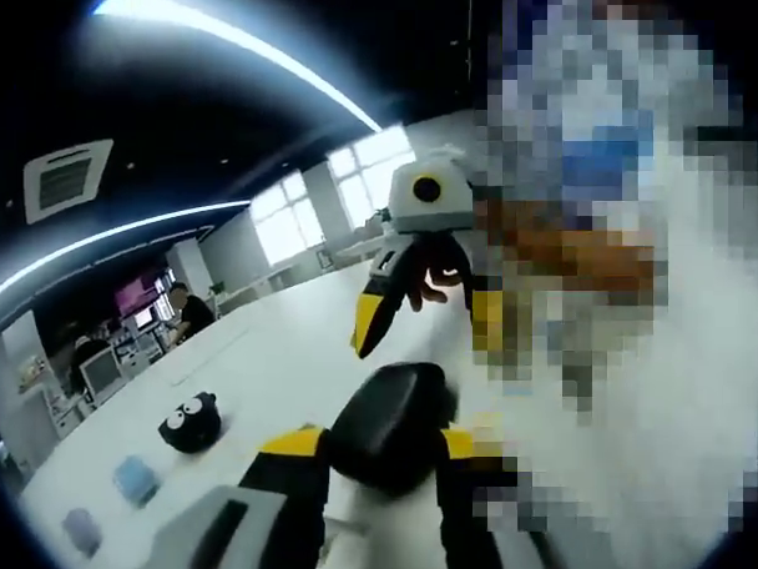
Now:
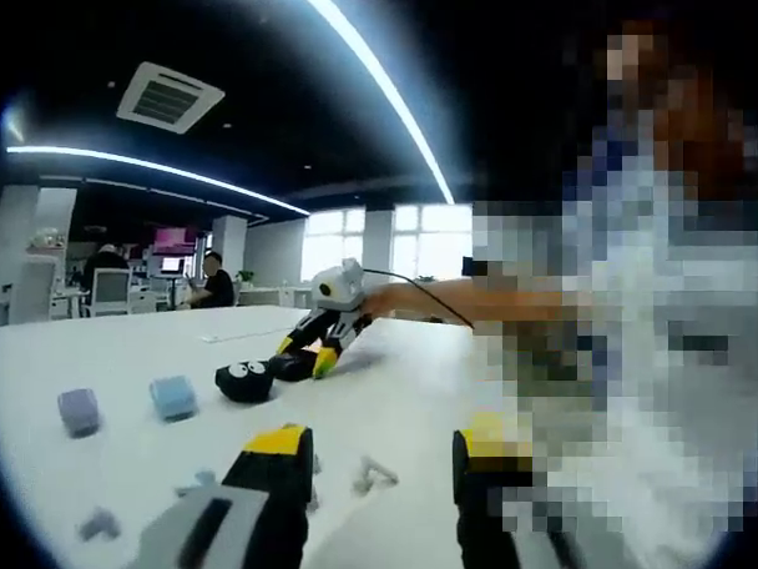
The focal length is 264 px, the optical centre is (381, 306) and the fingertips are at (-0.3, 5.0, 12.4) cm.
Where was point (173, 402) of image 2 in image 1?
[136, 485]
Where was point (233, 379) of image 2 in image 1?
[175, 432]
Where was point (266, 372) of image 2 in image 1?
[204, 406]
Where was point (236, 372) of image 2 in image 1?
[174, 423]
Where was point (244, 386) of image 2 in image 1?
[187, 434]
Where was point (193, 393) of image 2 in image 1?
[148, 468]
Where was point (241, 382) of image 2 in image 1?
[182, 431]
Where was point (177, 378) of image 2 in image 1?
[128, 461]
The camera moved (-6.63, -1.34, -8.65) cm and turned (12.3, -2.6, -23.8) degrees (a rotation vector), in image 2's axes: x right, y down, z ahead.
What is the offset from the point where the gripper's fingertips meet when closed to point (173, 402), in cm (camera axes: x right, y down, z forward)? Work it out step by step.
Same point in image 1: (136, 485)
Lens distortion: too large to triangulate
Depth ~ 18.4 cm
Right of the camera ~ -20.2 cm
Down from the camera ~ 9.3 cm
Offset = (right, down, depth) - fingertips = (-20.2, 9.3, 18.4) - (-0.3, 5.0, 12.4) = (-19.9, 4.3, 6.0) cm
If I closed now, would that point be between the fingertips? no
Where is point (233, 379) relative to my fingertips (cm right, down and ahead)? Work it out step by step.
Same point in image 1: (175, 432)
Lens distortion: too large to triangulate
Depth ~ 24.4 cm
Right of the camera ~ -15.9 cm
Down from the camera ~ 7.8 cm
Offset = (right, down, depth) - fingertips = (-15.9, 7.8, 24.4) - (-0.3, 5.0, 12.4) = (-15.6, 2.8, 12.0) cm
If I closed now, would that point be between the fingertips? no
